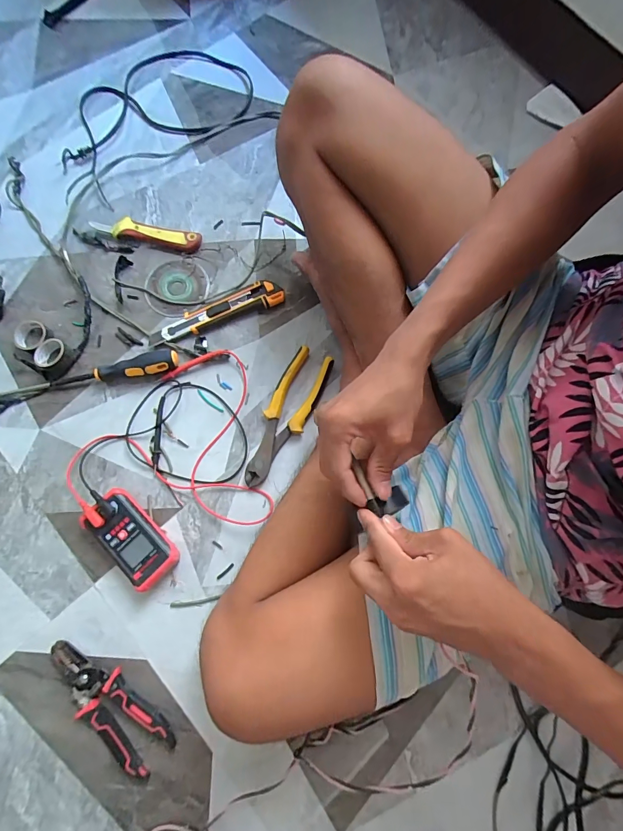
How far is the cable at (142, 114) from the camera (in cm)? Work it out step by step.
Edge pixels: (61, 164), (248, 74)
Physical size across the view ~ 33.5 cm
Size in the image = sqrt((248 - 61)**2 + (164 - 74)**2) = 208 px
Focal length ~ 380 px
Distance = focal length * physical size / size in the image = 380 * 33.5 / 208 = 61.2 cm
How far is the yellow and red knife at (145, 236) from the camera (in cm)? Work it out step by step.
Edge pixels: (91, 222), (201, 243)
Physical size across the view ~ 16.6 cm
Size in the image = sqrt((201 - 91)**2 + (243 - 222)**2) = 112 px
Distance = focal length * physical size / size in the image = 380 * 16.6 / 112 = 56.3 cm
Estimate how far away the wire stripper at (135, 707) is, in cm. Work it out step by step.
Edge pixels: (70, 643), (169, 748)
Physical size across the view ~ 16.5 cm
Size in the image = sqrt((169 - 70)**2 + (748 - 643)**2) = 144 px
Distance = focal length * physical size / size in the image = 380 * 16.5 / 144 = 43.5 cm
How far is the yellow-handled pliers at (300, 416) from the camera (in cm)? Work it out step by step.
Edge pixels: (325, 357), (259, 486)
Physical size across the view ~ 19.4 cm
Size in the image = sqrt((325 - 259)**2 + (486 - 357)**2) = 145 px
Distance = focal length * physical size / size in the image = 380 * 19.4 / 145 = 50.8 cm
